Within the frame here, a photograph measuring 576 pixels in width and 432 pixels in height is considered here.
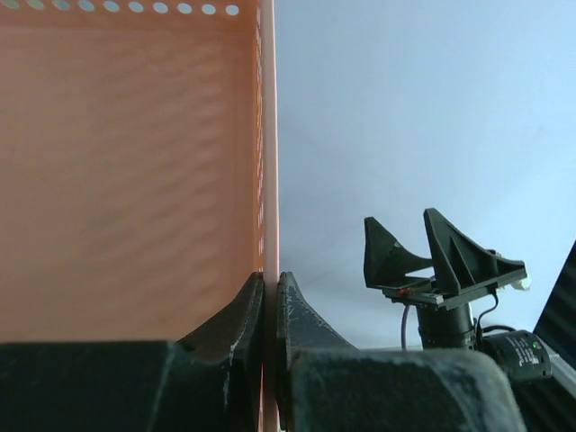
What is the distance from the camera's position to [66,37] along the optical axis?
0.228 m

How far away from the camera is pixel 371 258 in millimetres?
406

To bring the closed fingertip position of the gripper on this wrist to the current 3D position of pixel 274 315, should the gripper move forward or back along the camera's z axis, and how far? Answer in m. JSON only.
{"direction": "back", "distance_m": 0.035}

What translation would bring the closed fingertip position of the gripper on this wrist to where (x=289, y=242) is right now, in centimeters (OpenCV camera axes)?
(0.2, 1.8, 49.3)

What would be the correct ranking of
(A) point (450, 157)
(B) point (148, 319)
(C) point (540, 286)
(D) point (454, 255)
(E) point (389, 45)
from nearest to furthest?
1. (B) point (148, 319)
2. (D) point (454, 255)
3. (E) point (389, 45)
4. (A) point (450, 157)
5. (C) point (540, 286)

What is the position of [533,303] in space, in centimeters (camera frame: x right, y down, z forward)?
(52.9, 18.6, 76.0)

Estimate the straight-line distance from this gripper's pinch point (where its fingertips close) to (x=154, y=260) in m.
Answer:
0.102

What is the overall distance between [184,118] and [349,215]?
44.3cm

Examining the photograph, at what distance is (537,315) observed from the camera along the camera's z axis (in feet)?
2.543

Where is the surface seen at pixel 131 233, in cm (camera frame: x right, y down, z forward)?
(-10.0, 0.9, 21.6)

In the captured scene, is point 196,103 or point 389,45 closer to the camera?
point 196,103

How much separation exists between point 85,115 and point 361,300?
0.605 meters

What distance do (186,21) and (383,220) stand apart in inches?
19.44

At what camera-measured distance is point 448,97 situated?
56.1 centimetres

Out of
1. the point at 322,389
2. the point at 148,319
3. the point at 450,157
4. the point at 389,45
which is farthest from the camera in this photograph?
the point at 450,157

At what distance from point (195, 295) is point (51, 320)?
86 mm

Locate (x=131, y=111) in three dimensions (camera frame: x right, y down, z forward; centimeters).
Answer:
(-10.4, -7.0, 22.4)

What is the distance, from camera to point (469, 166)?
612mm

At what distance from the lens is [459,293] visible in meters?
0.315

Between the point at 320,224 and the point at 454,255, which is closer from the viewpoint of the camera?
the point at 454,255

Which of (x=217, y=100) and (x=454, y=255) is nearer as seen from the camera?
(x=217, y=100)

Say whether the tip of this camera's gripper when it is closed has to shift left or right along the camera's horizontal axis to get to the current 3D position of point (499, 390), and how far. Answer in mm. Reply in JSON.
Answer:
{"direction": "right", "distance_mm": 27}

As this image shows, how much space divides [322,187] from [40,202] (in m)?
0.444

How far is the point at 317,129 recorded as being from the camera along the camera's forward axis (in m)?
0.562

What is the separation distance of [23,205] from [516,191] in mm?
721

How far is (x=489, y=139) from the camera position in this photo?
0.594m

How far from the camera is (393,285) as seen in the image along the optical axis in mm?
391
